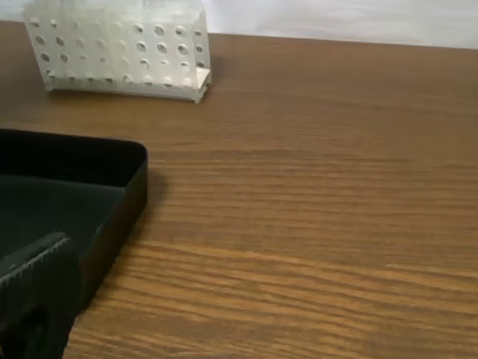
- camera range to the rack near 120,48: 45.7 cm.
- camera range to the tray near 120,202: 29.1 cm.
- lateral correction for the rack near 120,48: Left.
